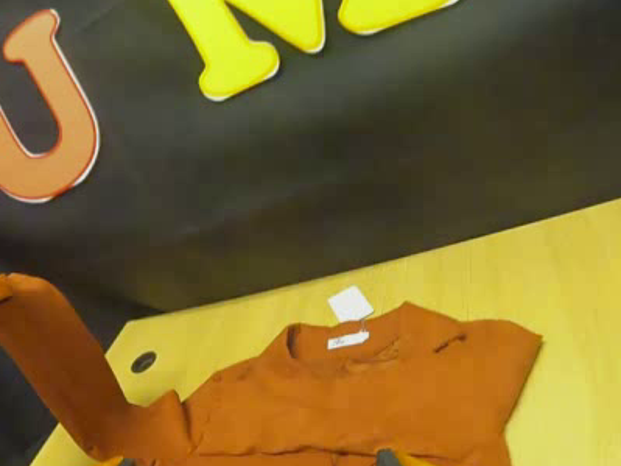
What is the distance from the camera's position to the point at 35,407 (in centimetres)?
94.6

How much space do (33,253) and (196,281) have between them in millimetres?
328

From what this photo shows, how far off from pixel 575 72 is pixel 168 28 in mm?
533

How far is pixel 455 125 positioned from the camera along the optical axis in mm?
614

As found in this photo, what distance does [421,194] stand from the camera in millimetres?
683

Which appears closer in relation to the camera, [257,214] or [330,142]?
[330,142]

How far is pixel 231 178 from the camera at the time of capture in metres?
0.712

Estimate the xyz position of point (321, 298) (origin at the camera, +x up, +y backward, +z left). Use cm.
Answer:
(-11.6, -78.1, -1.8)

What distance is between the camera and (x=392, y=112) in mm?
615

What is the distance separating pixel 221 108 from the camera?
0.651m

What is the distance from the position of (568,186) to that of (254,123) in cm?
44.7

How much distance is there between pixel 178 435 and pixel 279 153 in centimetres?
45.6

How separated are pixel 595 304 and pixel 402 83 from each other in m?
0.377

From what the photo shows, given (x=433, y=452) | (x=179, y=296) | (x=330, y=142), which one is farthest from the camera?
(x=179, y=296)

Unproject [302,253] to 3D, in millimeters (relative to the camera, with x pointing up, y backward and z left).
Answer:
(-36, -788, 12)

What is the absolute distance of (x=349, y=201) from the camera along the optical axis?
71.0 cm

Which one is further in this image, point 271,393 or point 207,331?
point 207,331

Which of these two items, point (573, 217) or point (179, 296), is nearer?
point (573, 217)

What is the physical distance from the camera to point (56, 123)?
696 mm

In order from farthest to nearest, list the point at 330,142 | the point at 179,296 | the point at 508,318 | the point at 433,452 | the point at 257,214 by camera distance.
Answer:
the point at 179,296
the point at 257,214
the point at 330,142
the point at 508,318
the point at 433,452

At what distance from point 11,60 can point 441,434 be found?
0.822 meters

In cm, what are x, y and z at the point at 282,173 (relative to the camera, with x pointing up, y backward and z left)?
(9.4, -69.6, 3.8)

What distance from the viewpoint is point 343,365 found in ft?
2.002
